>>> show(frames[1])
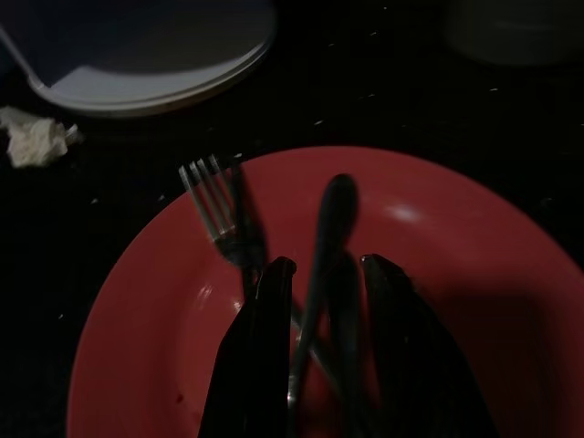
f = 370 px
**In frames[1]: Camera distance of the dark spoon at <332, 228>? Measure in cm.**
~18.7 cm

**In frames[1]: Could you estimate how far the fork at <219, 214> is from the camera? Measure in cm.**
~19.4 cm

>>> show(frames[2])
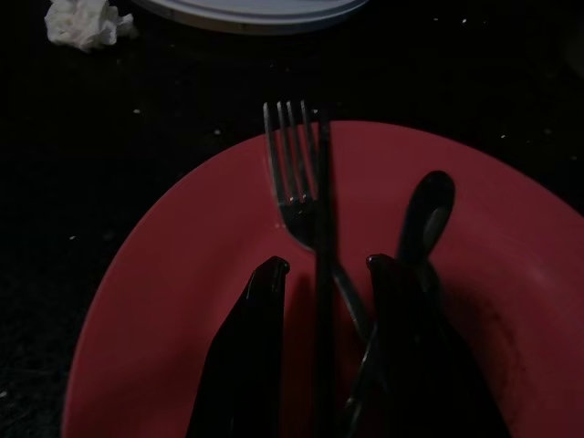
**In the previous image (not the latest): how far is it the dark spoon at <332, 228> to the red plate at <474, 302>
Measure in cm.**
~7.2 cm

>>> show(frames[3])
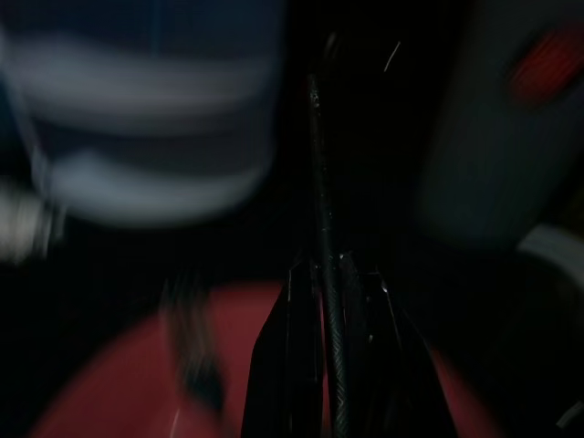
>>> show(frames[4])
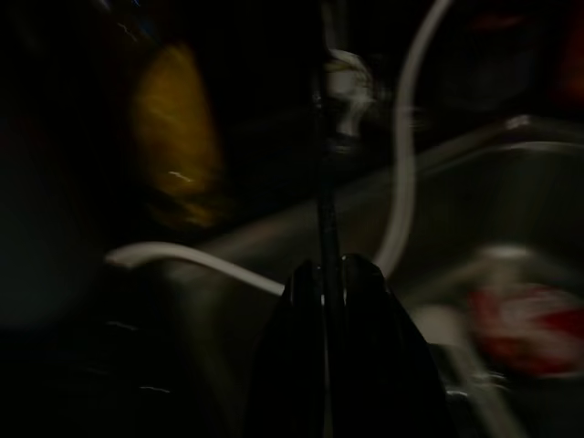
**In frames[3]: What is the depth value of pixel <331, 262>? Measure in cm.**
~9.9 cm

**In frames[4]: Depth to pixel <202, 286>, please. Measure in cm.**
~35.0 cm

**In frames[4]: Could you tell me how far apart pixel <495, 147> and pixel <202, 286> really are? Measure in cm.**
~43.2 cm

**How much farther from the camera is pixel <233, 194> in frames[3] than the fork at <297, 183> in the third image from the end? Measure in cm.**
16.5 cm

